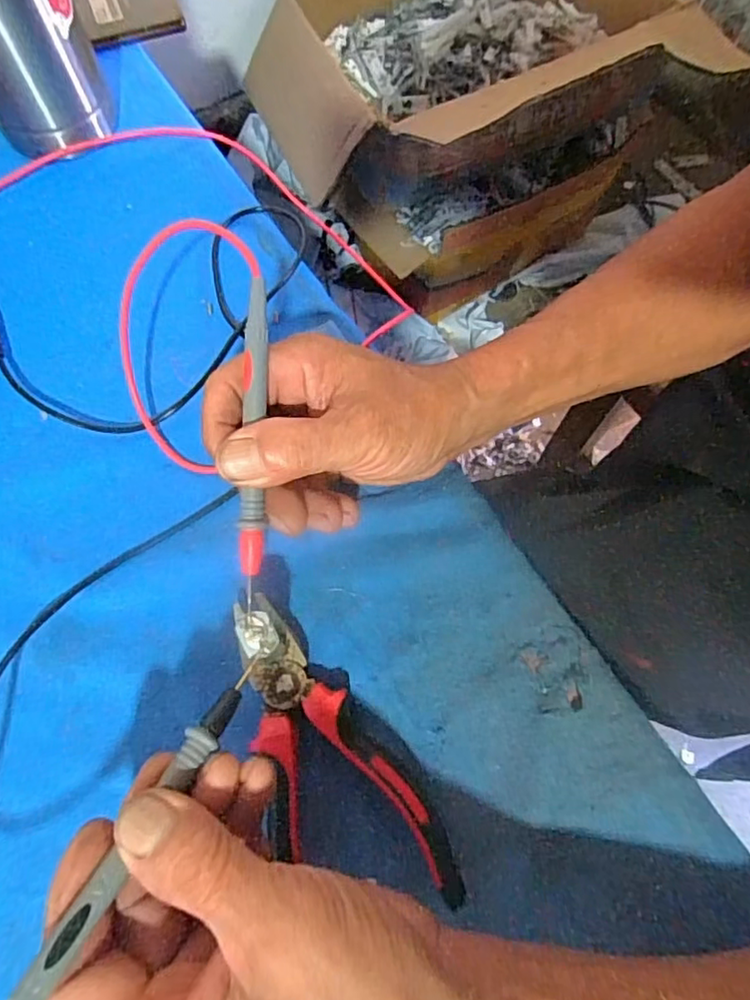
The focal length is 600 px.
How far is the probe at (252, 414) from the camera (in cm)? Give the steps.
Endpoints: (257, 276), (250, 609)
Physical size ≈ 14.6 cm
Size in pixels = √((257 − 250)² + (609 − 276)²) = 333 px
Depth = focal length × physical size ÷ size in pixels = 600 × 14.6 ÷ 333 = 26.3 cm
